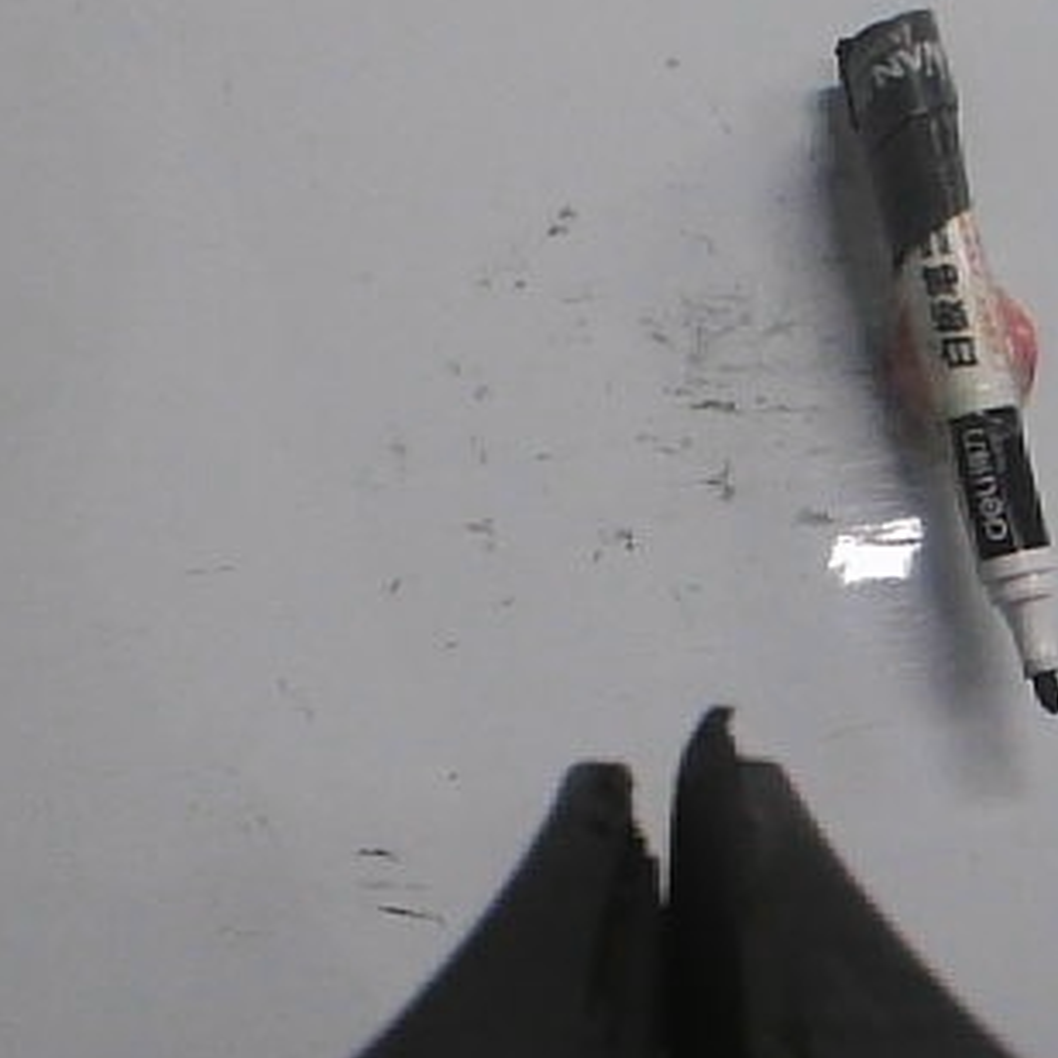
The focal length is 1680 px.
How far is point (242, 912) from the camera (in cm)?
34.7
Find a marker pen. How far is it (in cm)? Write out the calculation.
Location: (898, 84)
Endpoints: (883, 22), (1041, 704)
Apparent span = sqrt((1041 - 883)^2 + (704 - 22)^2) = 700 px
Real span: about 13.7 cm
Depth = focal length * real span / apparent span = 1680 * 13.7 / 700 = 32.9 cm
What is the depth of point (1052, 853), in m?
0.338
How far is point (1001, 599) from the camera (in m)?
0.326
